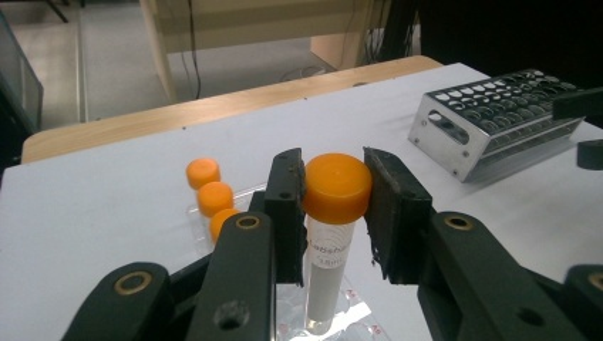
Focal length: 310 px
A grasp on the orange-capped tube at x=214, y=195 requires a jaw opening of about 0.020 m.
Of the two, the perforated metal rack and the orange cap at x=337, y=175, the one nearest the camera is the orange cap.
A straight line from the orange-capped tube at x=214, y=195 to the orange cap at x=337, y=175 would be 0.104 m long.
